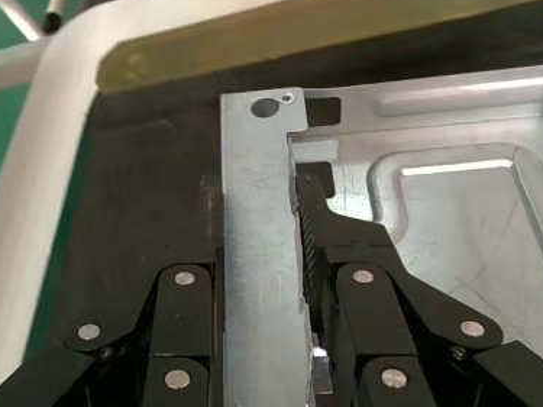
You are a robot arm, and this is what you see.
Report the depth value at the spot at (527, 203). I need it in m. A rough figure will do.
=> ~0.20 metres.
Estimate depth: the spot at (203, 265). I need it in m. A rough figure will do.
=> ~0.13 metres.
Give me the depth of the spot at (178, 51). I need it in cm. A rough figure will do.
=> ~34 centimetres.
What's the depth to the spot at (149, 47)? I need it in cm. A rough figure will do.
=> ~35 centimetres.
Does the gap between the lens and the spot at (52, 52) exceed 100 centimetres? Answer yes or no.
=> No.
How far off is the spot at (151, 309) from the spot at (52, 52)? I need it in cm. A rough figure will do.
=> ~40 centimetres.
